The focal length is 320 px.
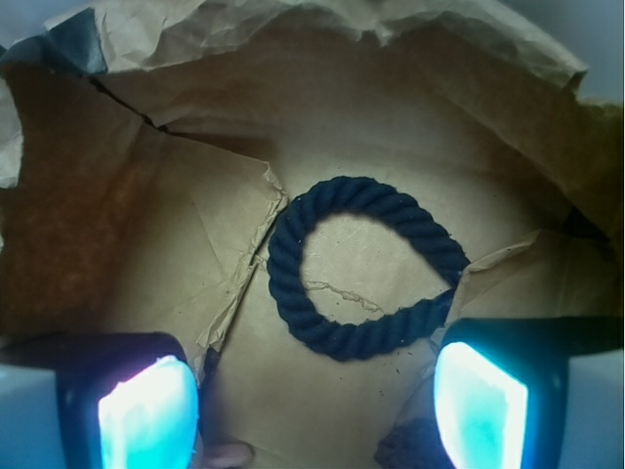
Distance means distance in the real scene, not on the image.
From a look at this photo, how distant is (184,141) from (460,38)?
0.521 feet

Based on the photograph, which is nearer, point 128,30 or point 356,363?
point 128,30

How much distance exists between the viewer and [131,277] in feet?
0.627

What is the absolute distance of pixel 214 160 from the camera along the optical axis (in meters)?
0.189

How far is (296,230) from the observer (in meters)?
0.163

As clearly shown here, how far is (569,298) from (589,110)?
0.318 feet

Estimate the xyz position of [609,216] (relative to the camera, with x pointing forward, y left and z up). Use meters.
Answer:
(0.091, -0.098, 0.007)

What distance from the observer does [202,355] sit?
0.157 meters

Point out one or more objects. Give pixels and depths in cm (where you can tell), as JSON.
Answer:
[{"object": "rock", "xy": [405, 452], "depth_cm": 13.4}, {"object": "rope ring", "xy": [356, 265]}]

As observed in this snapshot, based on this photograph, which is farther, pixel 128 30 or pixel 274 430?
pixel 274 430

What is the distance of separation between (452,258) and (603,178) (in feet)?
0.223

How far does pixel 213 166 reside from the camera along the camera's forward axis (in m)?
0.189

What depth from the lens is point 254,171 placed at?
0.591 ft

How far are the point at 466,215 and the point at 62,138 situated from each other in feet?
0.655

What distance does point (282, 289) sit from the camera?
158 mm

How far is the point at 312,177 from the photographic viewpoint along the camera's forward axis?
0.176 metres

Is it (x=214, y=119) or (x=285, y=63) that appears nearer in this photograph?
(x=285, y=63)

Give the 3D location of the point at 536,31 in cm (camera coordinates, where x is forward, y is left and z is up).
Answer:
(7.2, -5.9, 5.1)
